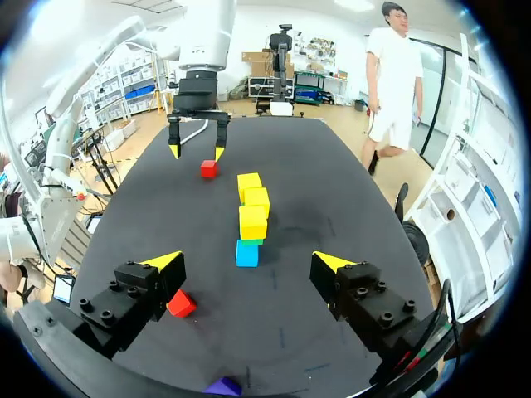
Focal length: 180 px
Of the end blue cube located at (x=246, y=253) and the red cube located at (x=181, y=306), which is a longer way from the camera?
Answer:
end blue cube
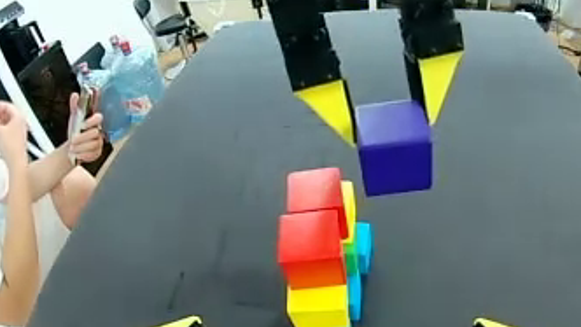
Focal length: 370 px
Of the purple cube located at (x=394, y=130) and the yellow cube located at (x=321, y=308), which is a longer way from the camera?
Answer:
yellow cube
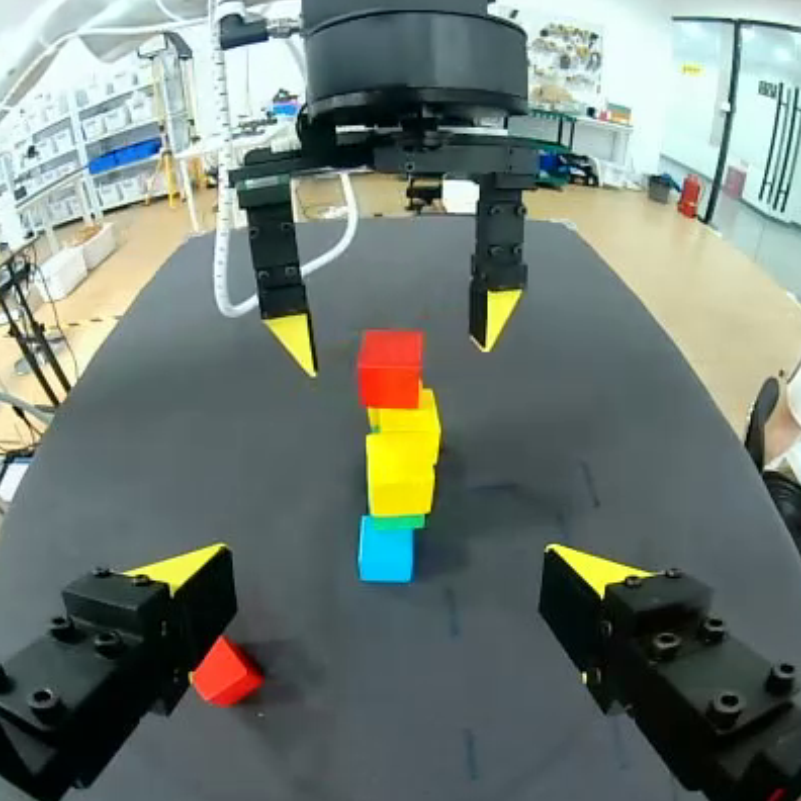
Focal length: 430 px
Of the yellow cube located at (x=401, y=478) and the end blue cube located at (x=383, y=549), which is a longer way from the camera?
Answer:
end blue cube
